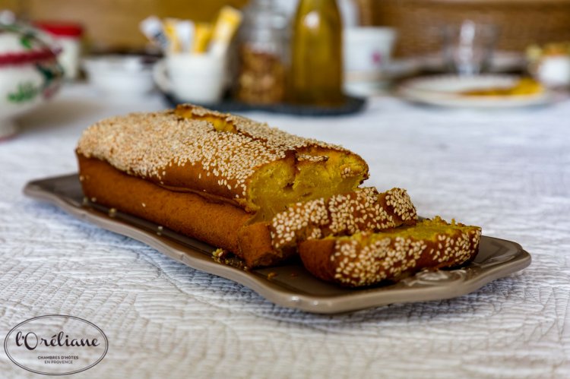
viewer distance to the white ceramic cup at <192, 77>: 113 centimetres
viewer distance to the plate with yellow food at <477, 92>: 118 centimetres
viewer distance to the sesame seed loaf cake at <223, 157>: 67 centimetres
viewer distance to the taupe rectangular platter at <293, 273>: 62 centimetres
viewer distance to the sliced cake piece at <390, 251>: 61 centimetres
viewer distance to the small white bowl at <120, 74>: 125 centimetres
